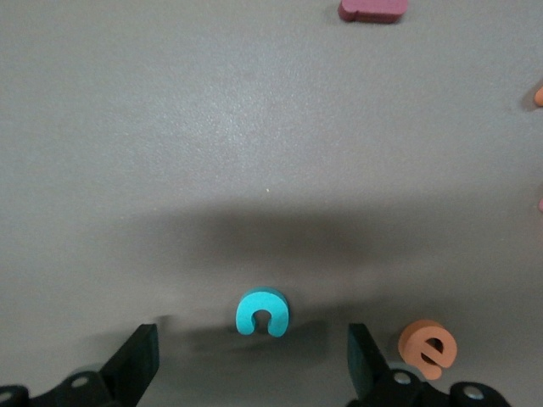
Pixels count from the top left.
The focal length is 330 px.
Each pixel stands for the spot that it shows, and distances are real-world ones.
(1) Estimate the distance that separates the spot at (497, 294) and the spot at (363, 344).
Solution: Close to 8.0 cm.
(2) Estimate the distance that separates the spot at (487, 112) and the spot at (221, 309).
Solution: Close to 15.5 cm.
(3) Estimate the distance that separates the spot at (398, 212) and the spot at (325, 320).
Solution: Close to 6.2 cm.
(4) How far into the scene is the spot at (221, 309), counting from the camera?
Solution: Estimated at 15.5 cm.
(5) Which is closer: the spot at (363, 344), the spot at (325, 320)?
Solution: The spot at (363, 344), it seems.
